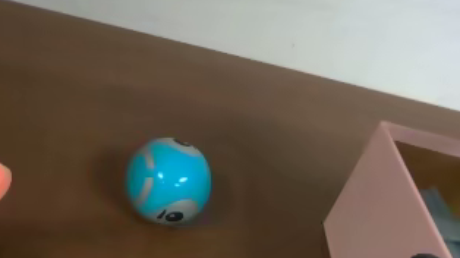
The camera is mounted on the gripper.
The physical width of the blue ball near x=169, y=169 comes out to 5.7 cm.
